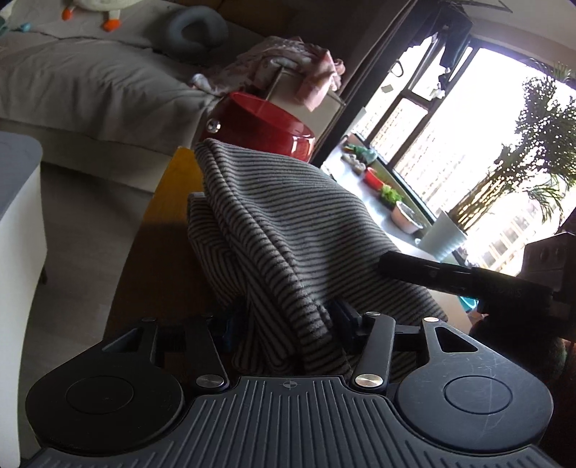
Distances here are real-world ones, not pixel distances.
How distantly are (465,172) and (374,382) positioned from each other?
2.782m

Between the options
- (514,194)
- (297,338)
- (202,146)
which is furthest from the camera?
(514,194)

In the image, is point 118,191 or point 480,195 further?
point 480,195

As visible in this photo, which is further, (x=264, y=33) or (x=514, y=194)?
(x=514, y=194)

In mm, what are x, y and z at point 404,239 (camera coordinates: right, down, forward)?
(967, 14, 2127)

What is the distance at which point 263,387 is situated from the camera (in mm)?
60

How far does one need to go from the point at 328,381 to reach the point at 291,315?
0.181 ft

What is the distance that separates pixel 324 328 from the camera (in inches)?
4.55

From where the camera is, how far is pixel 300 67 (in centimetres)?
71.8

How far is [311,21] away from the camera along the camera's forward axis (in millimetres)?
1180

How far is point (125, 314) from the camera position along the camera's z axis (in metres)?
0.141

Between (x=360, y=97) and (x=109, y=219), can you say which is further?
(x=360, y=97)

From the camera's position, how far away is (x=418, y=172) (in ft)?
8.850

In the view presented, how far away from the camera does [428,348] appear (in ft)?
0.241

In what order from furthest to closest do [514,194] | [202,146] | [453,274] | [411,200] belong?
[411,200]
[514,194]
[202,146]
[453,274]

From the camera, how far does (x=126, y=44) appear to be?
82.8cm

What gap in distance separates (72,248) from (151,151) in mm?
401

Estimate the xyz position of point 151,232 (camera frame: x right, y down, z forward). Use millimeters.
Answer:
(-111, -4, 199)

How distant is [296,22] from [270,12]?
0.542 feet

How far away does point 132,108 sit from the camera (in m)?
0.642

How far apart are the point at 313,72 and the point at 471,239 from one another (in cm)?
200.9

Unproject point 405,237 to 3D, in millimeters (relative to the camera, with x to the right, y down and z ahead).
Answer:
(1001, -1, 2179)

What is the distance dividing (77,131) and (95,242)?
1.233 feet
